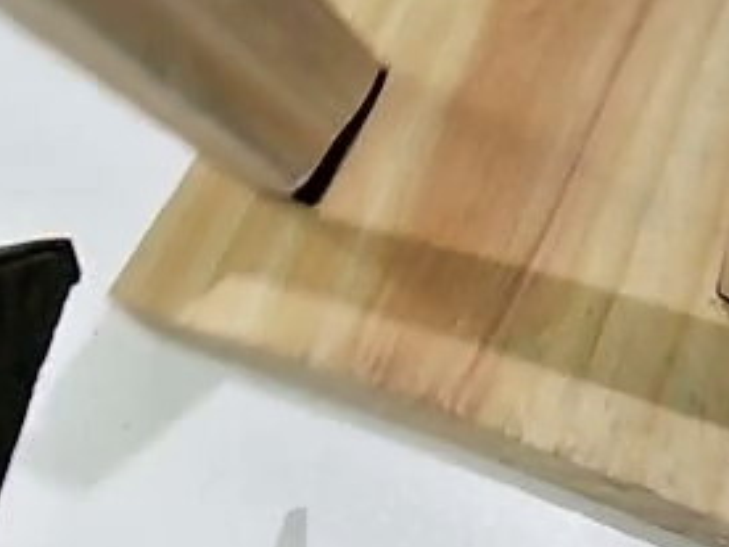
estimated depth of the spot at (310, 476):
16.2cm
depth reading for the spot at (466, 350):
14.9cm
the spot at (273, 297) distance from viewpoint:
17.1cm
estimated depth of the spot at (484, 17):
18.5cm
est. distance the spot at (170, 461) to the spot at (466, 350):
6.7cm
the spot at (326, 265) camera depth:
16.9cm
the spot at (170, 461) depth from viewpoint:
17.4cm
